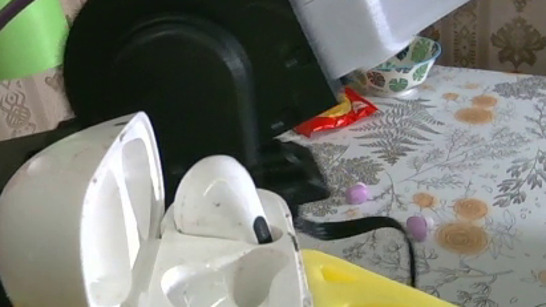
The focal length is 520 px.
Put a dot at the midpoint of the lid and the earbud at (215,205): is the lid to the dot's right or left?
Left.
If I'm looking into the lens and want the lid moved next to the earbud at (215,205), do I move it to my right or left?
Left.
